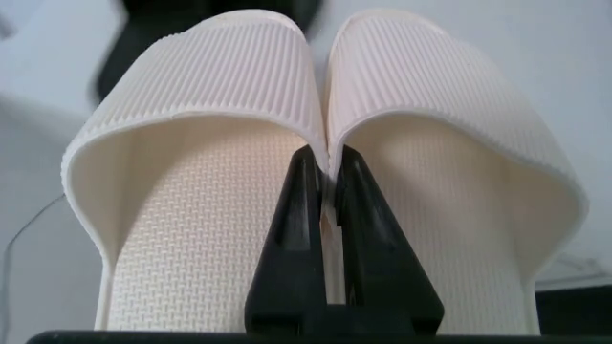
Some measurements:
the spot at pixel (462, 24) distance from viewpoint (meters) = 0.26
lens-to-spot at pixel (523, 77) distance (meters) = 0.28
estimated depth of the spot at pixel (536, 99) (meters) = 0.27
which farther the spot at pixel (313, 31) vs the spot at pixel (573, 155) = spot at pixel (313, 31)
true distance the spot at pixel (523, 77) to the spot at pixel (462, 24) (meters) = 0.08
